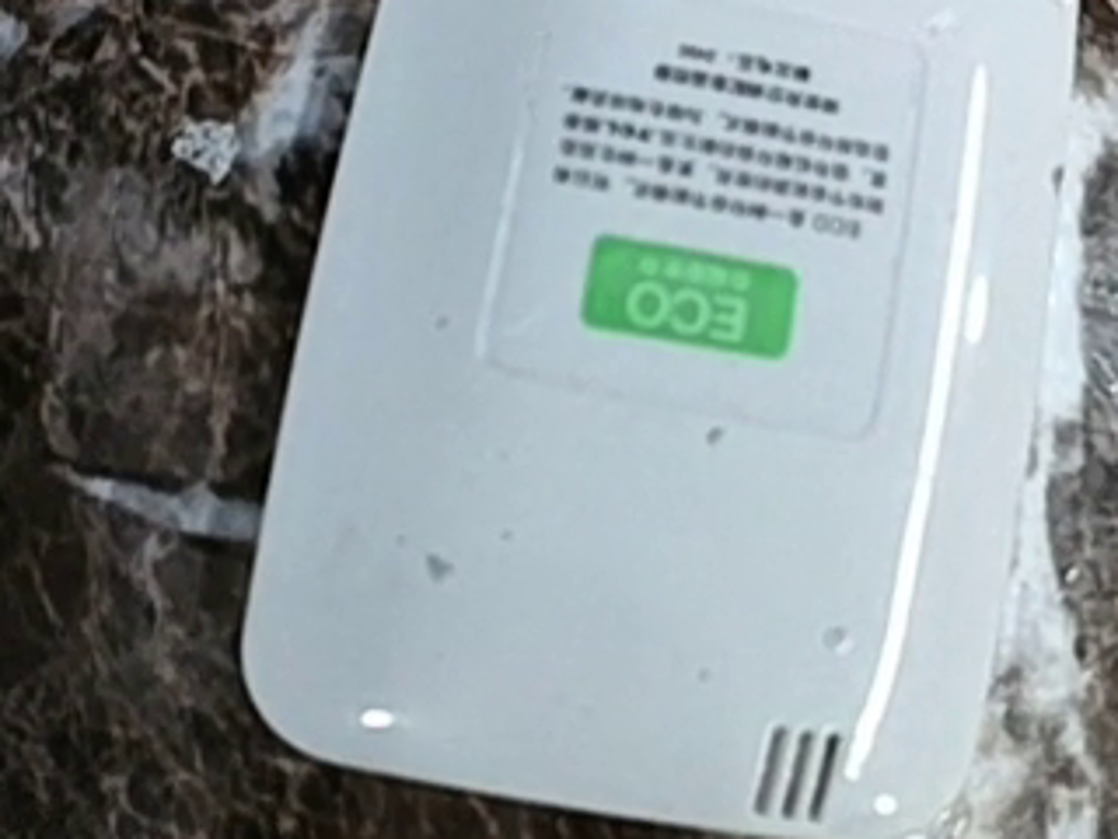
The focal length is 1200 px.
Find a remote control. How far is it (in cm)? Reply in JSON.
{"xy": [665, 228], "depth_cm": 8.4}
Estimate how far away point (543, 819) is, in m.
0.10
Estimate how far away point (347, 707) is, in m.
0.08
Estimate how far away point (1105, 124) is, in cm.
10.7
